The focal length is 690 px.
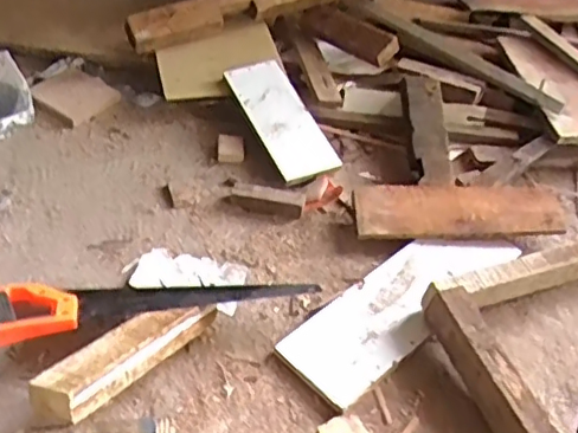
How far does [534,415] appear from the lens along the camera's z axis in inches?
31.11

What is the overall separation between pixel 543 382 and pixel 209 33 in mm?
798

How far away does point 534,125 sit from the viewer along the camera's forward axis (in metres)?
1.21

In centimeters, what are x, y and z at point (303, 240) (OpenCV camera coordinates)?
(2.2, 3.6, 103.5)

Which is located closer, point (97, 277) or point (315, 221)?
point (97, 277)

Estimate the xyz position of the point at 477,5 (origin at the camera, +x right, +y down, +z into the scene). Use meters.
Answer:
(0.409, -0.458, 1.524)

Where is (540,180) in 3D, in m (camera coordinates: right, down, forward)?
(0.427, -0.061, 1.200)

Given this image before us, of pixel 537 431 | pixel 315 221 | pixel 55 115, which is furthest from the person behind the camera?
pixel 55 115

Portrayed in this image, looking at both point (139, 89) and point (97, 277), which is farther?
point (139, 89)

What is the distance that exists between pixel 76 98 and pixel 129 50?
139 mm

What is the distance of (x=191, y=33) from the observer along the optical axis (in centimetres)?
124.2

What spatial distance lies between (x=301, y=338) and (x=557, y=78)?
2.381ft

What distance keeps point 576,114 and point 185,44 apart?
0.70 metres

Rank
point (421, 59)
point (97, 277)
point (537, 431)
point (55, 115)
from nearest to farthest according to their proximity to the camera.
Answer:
point (537, 431) < point (97, 277) < point (55, 115) < point (421, 59)

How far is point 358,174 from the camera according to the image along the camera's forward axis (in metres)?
1.14

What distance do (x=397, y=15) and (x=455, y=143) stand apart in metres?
0.30

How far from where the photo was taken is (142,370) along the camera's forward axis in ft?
2.50

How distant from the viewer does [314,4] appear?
4.488 feet

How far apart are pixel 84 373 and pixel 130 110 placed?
2.078 ft

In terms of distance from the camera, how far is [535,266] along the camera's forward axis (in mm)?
967

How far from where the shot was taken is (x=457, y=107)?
120.6 cm

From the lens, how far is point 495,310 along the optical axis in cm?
96.3

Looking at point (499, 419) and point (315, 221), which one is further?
point (315, 221)
